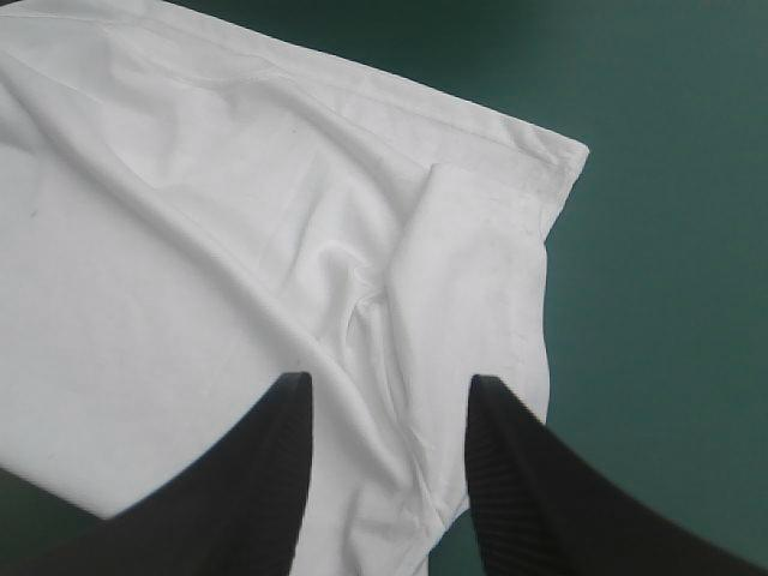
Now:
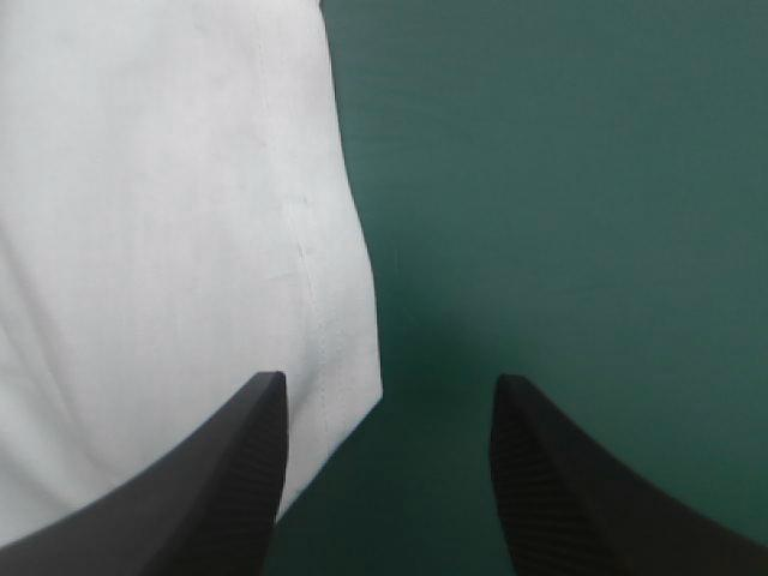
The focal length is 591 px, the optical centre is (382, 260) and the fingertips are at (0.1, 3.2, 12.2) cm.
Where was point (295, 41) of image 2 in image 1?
[531, 260]
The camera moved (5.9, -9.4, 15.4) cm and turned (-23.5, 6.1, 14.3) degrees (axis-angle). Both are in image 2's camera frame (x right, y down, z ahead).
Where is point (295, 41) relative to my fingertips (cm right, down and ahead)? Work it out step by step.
Same point in image 1: (531, 260)
Lens distortion: small
Corrected for the turn = (531, 260) rotated by (23.5, -6.1, -14.3) degrees = (440, -25)
Shift in x = 440 − 295 = 145 px
Pixels from centre = 440 − 382 = 58 px
Depth = (focal length × move right − pixels from centre × move ahead) ÷ shift = (591 × 5.9 − 58 × 15.4) ÷ 145 = (3486.9 − 893.2) ÷ 145 = 2593.7 ÷ 145 = 17.9 cm
Right of the camera = (x − centre x) × depth ÷ focal length = (295 − 382) × 17.9 ÷ 591 = -2.6 cm
Down from the camera = (y − centre y) × depth ÷ focal length = (41 − 260) × 17.9 ÷ 591 = -6.6 cm
From the fingertips = (right, down, depth) − fingertips = (-2.6, -6.6, 17.9) − (0.1, 3.2, 12.2) = (-2.7, -9.8, 5.7) cm
If I closed now, would that point be between the fingertips? no
